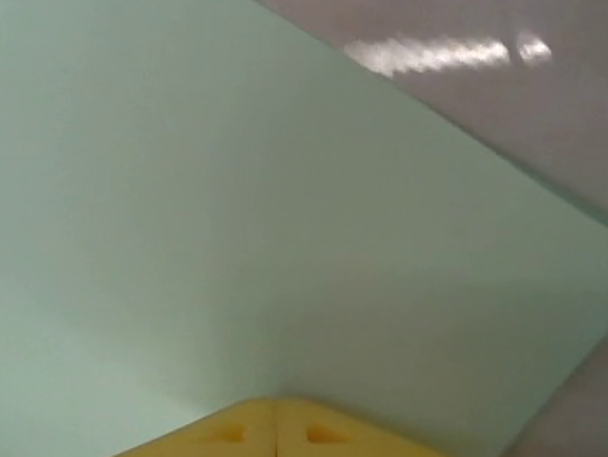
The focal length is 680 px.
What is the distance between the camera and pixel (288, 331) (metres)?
Approximately 0.091 m
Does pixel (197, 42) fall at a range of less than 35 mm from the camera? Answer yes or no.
No
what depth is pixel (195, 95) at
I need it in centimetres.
Approximately 8.5 cm
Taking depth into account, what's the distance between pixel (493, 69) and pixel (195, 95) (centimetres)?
Approximately 3.7 cm
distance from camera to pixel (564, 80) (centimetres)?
Approximately 6.8 cm
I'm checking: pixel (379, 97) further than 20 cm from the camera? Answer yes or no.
No
